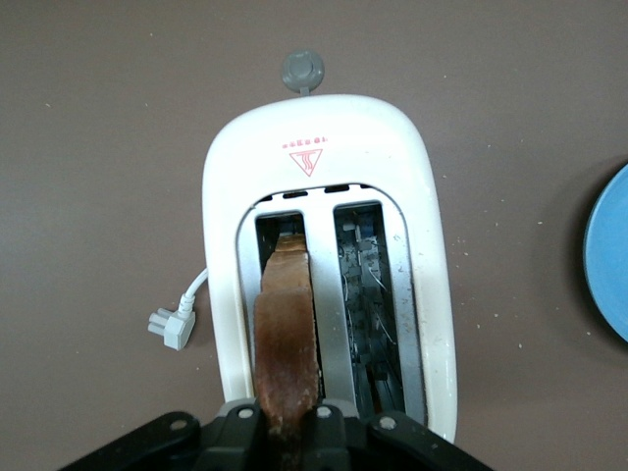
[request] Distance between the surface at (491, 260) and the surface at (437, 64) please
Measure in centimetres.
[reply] My estimate is 18.9 cm.
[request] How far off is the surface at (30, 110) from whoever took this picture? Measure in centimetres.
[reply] Looks like 37.1 cm.
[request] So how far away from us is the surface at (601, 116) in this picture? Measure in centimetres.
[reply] Around 34.4 cm.
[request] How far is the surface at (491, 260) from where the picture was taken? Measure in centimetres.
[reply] Approximately 35.3 cm.
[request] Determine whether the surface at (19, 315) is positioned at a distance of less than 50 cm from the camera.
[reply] Yep.
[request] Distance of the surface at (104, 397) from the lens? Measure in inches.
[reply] Its depth is about 14.8 in.
